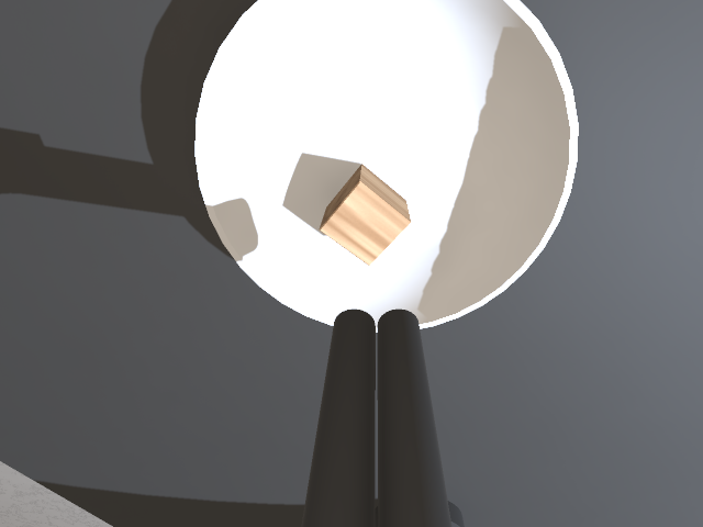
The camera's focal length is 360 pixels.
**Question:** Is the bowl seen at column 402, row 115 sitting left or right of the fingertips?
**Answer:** That's right.

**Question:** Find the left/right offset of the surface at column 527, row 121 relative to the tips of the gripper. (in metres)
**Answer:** 0.062 m to the right, more or less.

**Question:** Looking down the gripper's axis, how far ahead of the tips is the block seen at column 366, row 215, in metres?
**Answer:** The block seen at column 366, row 215 is 0.057 m ahead.

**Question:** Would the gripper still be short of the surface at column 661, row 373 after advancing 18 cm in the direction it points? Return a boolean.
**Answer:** False

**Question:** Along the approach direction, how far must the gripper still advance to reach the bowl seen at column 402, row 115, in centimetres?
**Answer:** That'd be 8.6 cm.

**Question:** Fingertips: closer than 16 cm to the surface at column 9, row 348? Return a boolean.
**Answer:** False

